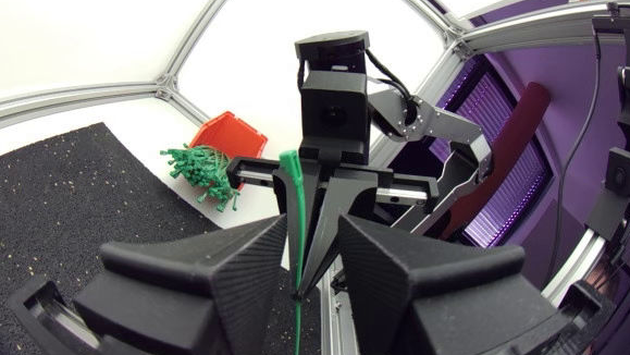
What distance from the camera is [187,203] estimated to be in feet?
1.39

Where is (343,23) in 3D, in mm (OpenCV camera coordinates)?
(90, -471, 650)

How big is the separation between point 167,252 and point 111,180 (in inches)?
16.11

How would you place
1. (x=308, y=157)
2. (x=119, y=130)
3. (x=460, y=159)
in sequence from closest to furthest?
(x=308, y=157) → (x=460, y=159) → (x=119, y=130)

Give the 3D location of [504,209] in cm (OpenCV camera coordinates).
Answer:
(275.1, 54.4, 281.0)

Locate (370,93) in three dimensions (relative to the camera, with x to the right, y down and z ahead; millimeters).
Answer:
(51, -77, 213)

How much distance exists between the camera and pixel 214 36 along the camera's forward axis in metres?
0.66

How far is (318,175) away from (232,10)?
757 mm

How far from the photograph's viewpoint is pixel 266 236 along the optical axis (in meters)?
0.07

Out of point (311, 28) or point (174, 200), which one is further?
point (311, 28)

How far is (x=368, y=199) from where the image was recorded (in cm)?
15.9

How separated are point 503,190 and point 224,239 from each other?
3719 mm

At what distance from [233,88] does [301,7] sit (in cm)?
34.3

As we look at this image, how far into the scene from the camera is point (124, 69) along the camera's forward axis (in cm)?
47.7

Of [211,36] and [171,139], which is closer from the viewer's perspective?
[171,139]

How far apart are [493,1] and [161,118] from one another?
3.156 feet

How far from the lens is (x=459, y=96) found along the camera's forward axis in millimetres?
2207

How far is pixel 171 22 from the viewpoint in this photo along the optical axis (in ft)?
1.71

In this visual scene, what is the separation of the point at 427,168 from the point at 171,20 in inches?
76.07

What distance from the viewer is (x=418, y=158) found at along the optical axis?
6.008 feet

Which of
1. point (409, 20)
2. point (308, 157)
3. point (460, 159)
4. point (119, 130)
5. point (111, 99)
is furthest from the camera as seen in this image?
point (409, 20)

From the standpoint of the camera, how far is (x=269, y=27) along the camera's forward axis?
65.5 cm

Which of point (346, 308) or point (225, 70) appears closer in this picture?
point (346, 308)
